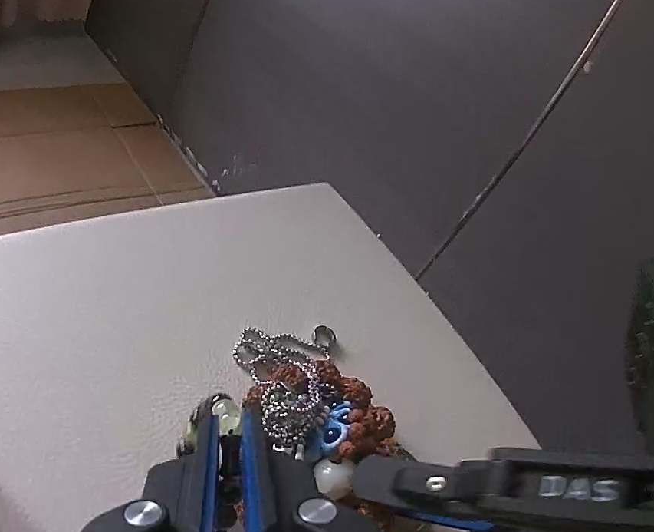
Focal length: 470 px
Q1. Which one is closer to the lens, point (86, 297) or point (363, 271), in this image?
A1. I'd say point (86, 297).

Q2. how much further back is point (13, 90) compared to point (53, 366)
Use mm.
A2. Point (13, 90) is 820 mm farther back.

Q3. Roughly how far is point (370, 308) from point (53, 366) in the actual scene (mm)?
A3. Roughly 189 mm.

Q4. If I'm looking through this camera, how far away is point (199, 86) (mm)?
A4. It's 1026 mm away.

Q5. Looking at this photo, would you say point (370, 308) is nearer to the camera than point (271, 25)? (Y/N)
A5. Y

